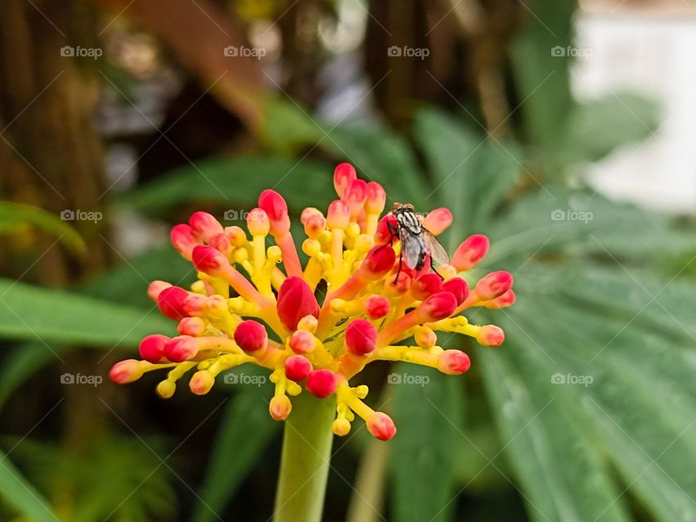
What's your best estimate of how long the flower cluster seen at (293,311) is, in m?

0.046 m.

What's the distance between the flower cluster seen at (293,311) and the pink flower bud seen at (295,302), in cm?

0.1 cm.

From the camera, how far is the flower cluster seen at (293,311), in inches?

4.8 in.

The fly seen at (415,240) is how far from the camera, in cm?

13.6 cm.

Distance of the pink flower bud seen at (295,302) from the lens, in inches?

4.8 in.

